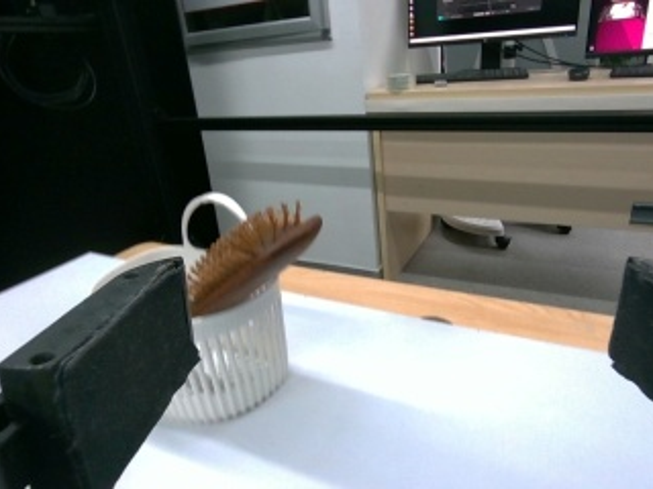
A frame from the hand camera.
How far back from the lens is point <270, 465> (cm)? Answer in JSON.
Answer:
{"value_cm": 31.4}
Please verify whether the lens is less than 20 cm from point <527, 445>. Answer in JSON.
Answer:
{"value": false}
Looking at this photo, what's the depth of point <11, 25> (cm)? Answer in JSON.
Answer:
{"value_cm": 128.4}
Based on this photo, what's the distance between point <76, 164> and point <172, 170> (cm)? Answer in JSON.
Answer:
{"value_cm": 29.9}
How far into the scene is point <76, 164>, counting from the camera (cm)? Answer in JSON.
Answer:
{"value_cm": 152.7}
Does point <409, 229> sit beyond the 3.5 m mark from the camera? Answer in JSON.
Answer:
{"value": false}
